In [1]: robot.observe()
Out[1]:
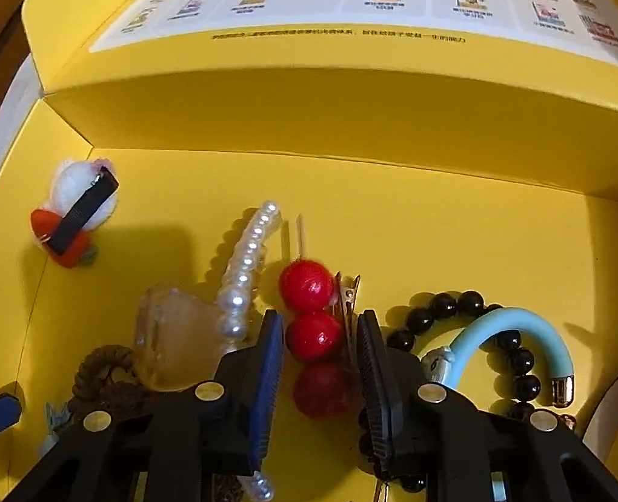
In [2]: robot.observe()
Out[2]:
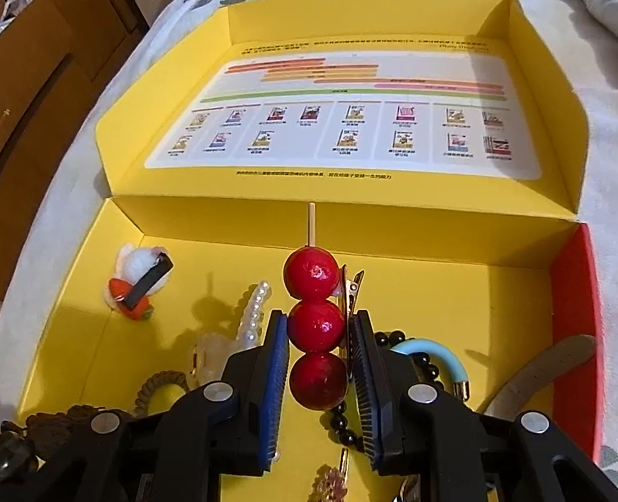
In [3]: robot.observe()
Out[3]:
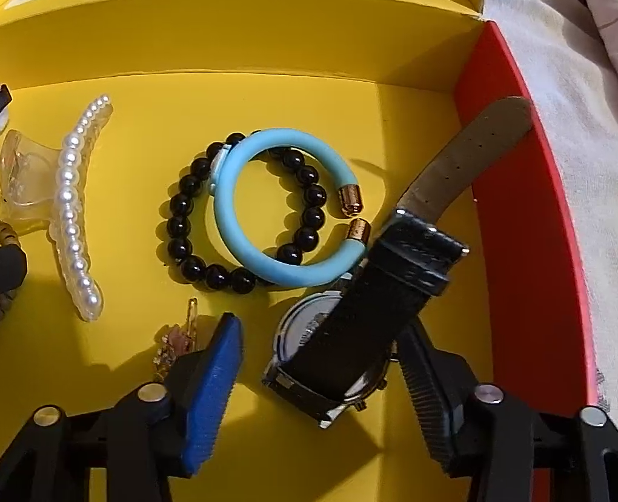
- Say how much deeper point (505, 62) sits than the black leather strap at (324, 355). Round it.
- 1 inch
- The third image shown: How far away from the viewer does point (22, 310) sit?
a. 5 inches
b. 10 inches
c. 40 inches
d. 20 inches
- a
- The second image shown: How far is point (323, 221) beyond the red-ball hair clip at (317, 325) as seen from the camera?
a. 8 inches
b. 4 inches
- b
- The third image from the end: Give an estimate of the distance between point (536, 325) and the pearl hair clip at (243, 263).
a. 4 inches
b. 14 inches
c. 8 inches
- a
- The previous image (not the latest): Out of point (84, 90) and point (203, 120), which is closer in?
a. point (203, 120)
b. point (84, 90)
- a
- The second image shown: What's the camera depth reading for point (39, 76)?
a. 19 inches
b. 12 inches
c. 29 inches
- c
